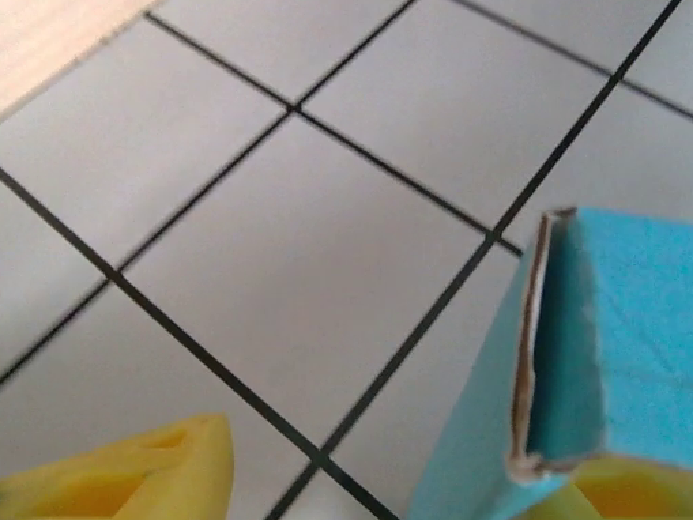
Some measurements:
measured depth of the wooden wall near column 40, row 12 (cm): 21.9
the point at column 543, row 144 rearward offset from the point at column 309, row 470 (cm): 5.0
the point at column 347, row 70 depth estimate (cm): 23.8
range to the point at column 364, row 428 (cm): 17.3
the point at column 244, row 434 vs the point at column 366, row 94 nearer camera: point at column 244, row 434
viewer distance to the point at column 81, row 319 (cm): 19.2
direct distance the wooden wall near column 40, row 12–the point at column 81, row 319 (cm): 13.0
